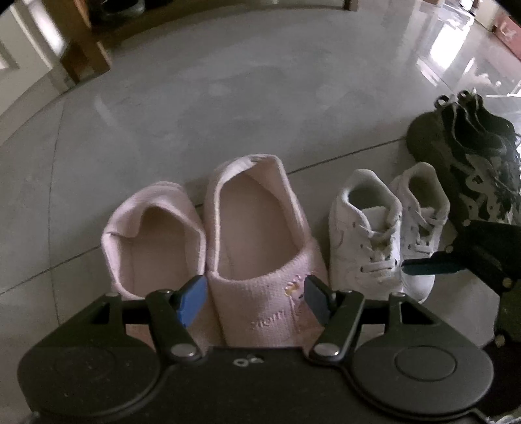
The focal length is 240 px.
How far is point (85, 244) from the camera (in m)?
0.26
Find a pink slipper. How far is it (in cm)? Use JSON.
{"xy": [263, 250], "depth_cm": 23.3}
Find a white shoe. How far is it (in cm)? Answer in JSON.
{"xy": [420, 193], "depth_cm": 20.3}
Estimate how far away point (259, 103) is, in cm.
30.3
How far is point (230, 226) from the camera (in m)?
0.24
